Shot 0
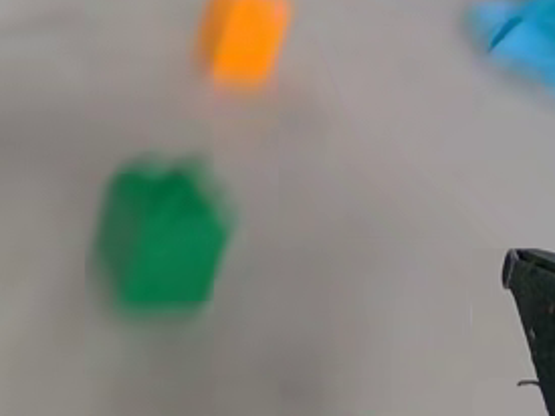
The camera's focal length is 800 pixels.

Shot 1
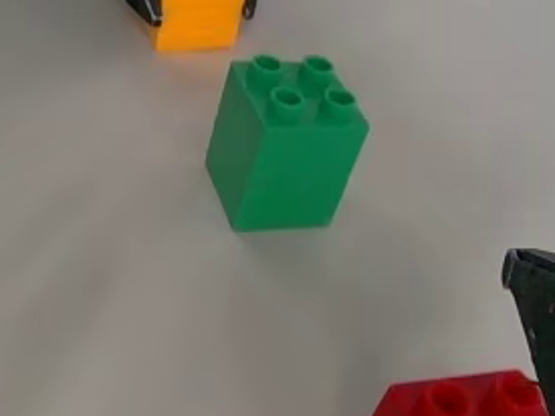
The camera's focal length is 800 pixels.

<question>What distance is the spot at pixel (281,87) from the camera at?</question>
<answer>~22 cm</answer>
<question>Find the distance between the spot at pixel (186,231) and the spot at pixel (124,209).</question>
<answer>~2 cm</answer>
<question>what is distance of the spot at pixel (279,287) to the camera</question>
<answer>~22 cm</answer>
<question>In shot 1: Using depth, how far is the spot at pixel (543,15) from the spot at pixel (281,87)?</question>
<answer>~23 cm</answer>
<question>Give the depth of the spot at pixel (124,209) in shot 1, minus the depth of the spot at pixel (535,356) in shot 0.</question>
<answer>13 cm</answer>
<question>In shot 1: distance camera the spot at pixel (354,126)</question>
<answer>~22 cm</answer>
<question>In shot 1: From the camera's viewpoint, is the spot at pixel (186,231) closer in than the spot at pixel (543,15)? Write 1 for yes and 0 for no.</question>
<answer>1</answer>
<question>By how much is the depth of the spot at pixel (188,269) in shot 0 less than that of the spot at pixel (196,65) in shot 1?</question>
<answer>4 cm</answer>
